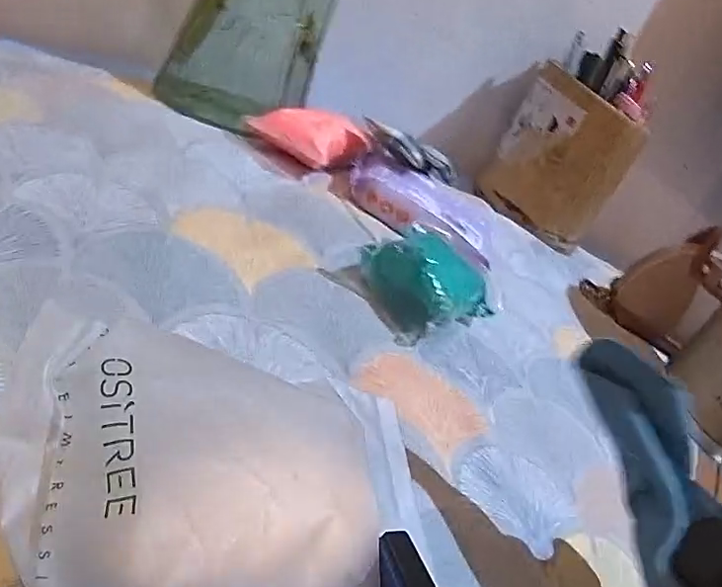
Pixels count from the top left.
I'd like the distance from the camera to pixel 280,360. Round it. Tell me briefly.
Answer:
About 19 cm from the camera.
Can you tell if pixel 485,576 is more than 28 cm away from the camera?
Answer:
No
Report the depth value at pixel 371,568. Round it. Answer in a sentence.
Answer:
I'd estimate 11 cm.
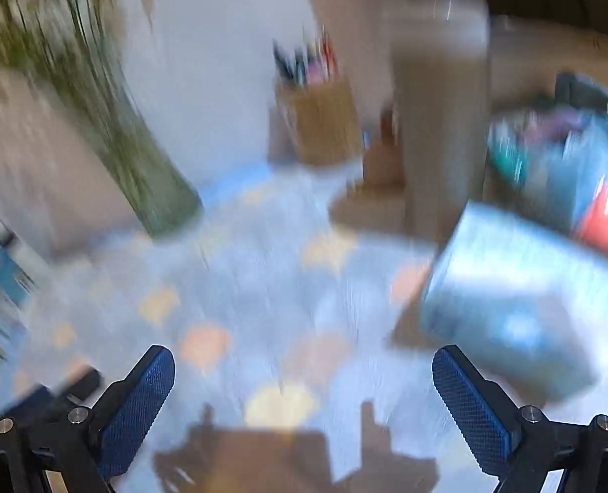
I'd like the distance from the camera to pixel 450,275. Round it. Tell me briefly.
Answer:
About 18 cm from the camera.
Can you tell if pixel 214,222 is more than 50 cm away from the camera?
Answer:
No
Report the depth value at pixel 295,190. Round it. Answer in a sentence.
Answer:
I'd estimate 37 cm.
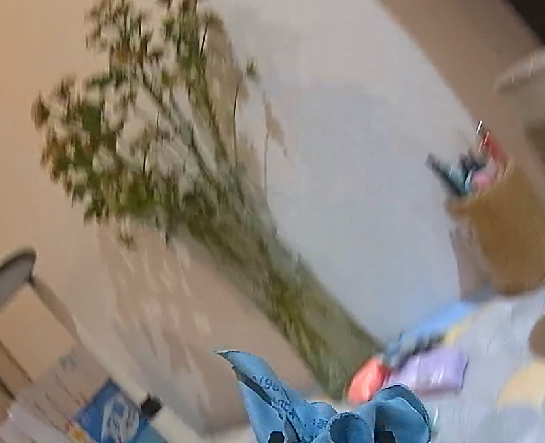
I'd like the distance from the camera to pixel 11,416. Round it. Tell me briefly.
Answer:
About 52 cm from the camera.
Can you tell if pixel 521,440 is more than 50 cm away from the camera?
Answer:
No
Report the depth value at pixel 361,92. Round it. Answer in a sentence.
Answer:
I'd estimate 46 cm.
